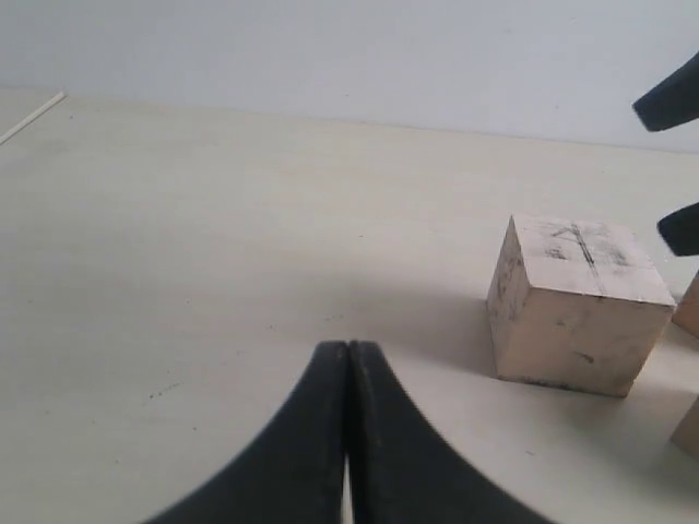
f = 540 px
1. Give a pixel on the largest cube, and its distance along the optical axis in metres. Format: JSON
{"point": [573, 307], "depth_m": 0.299}
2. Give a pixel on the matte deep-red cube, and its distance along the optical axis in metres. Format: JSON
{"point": null, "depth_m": null}
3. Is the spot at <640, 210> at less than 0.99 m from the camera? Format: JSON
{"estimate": true}
